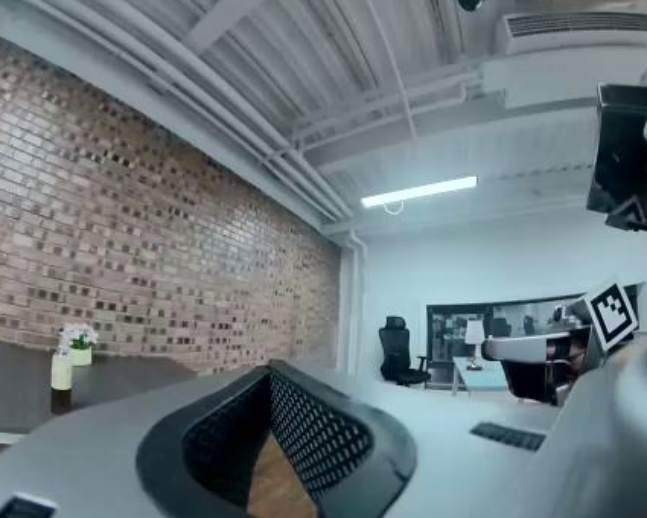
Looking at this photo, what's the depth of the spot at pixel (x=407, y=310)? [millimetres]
3420
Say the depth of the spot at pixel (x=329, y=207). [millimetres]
2991
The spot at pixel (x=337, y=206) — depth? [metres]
3.07
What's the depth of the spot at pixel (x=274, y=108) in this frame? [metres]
1.85
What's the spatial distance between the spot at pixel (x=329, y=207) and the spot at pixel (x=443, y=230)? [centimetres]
183
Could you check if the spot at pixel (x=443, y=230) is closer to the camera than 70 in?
No
